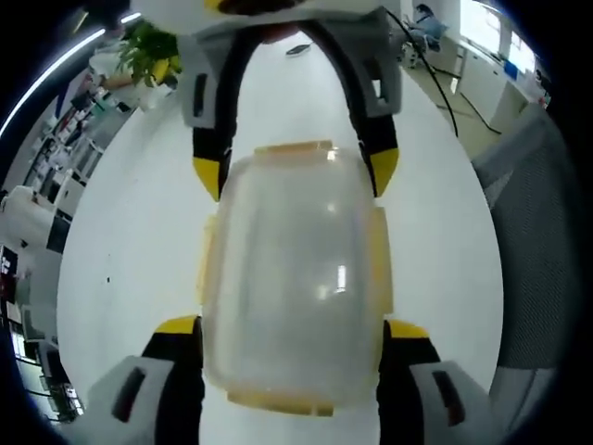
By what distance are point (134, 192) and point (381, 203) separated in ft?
1.390

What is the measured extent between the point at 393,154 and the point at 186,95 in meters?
0.126

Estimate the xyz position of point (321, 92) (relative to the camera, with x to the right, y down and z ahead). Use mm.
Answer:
(49, -249, 290)

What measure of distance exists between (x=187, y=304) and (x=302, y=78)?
17.80 inches

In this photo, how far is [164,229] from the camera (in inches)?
9.11

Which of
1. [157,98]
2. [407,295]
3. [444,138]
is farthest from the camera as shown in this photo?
[157,98]

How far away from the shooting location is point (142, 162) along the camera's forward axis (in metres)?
0.330

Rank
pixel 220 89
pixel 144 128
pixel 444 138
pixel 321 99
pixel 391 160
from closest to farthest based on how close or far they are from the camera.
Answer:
pixel 220 89 < pixel 391 160 < pixel 444 138 < pixel 321 99 < pixel 144 128

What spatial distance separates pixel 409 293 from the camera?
0.150 m

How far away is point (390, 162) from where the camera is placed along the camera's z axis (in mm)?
109

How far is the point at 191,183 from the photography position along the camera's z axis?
254 mm

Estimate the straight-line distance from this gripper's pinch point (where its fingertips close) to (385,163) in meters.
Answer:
0.112

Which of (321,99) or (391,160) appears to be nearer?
(391,160)

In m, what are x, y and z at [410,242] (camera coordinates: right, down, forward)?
(0.115, 0.013, 0.168)

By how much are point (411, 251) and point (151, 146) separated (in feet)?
1.784

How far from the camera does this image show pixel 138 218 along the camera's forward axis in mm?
256

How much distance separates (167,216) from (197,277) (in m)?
0.114

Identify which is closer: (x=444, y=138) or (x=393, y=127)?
(x=393, y=127)

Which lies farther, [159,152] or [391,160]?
[159,152]

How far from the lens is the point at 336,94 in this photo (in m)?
0.281

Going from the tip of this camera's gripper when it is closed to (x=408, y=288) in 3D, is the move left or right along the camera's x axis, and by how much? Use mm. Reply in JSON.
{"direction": "right", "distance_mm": 107}

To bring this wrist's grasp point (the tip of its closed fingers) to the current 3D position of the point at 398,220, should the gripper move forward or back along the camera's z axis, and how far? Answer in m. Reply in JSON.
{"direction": "forward", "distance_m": 0.055}

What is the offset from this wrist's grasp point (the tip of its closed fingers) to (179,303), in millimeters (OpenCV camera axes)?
(-129, 34, 61)

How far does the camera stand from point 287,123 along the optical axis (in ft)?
0.865

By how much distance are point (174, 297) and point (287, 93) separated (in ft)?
1.244

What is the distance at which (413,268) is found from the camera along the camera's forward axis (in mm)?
158

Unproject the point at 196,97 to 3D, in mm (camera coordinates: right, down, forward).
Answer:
(-53, -72, 79)
